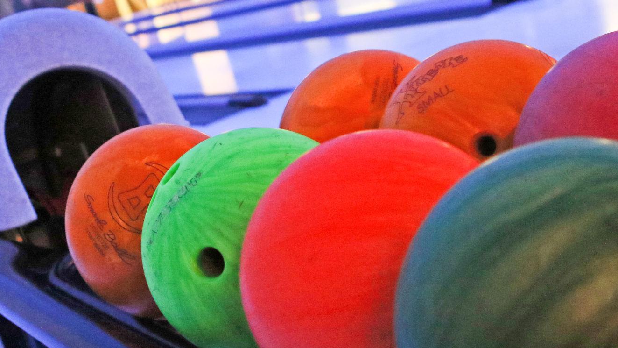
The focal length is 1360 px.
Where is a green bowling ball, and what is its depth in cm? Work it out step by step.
Pixel: (211, 234)
Endpoints: (186, 337), (235, 131)
Size in pixels = √((235 - 186)² + (337 - 131)²) = 212 px
Physical size ≈ 19.6 cm
Distance = focal length · physical size / size in pixels = 1360 · 19.6 / 212 = 125.7 cm
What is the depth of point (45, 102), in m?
2.046
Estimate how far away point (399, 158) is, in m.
1.100
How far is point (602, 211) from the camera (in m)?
0.933
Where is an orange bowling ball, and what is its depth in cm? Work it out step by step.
Pixel: (121, 210)
Endpoints: (100, 294), (142, 126)
Size in pixels = √((142 - 100)² + (294 - 126)²) = 173 px
Physical size ≈ 18.4 cm
Distance = focal length · physical size / size in pixels = 1360 · 18.4 / 173 = 144.6 cm
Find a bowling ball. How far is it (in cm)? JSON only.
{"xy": [342, 265], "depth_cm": 107.8}
